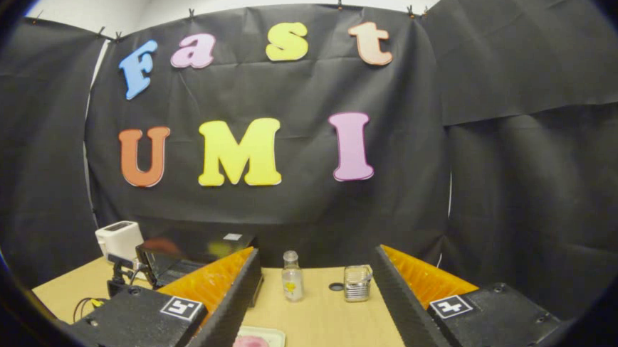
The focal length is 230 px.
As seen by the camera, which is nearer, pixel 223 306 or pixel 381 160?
pixel 223 306

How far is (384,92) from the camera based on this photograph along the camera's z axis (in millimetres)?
874

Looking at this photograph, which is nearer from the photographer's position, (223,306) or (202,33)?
(223,306)

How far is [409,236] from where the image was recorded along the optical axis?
904mm

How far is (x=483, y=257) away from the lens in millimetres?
612

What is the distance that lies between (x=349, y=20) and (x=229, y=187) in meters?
1.058

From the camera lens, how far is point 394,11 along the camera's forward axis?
35.01 inches

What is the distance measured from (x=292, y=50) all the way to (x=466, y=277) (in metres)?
1.326

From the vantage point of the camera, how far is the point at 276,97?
0.889m

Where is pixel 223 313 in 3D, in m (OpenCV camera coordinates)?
(-0.036, 0.068, 0.075)

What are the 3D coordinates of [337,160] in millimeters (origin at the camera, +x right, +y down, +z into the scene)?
(110, -58, 896)

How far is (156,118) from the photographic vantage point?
857mm

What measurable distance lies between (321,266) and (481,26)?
130.5cm

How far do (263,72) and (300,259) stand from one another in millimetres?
915

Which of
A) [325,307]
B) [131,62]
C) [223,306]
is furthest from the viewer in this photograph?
[131,62]

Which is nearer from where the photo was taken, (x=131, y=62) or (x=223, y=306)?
(x=223, y=306)

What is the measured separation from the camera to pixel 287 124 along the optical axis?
0.895 meters

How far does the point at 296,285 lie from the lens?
0.592 m

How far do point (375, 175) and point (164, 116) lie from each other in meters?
0.980

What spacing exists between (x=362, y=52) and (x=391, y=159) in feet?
1.846

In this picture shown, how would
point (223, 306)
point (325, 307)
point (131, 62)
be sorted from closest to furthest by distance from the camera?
point (223, 306) < point (325, 307) < point (131, 62)

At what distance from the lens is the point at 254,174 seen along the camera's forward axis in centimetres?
89.9

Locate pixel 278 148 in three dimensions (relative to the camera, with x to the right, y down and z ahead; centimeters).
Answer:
(-11.9, -11.2, 89.6)
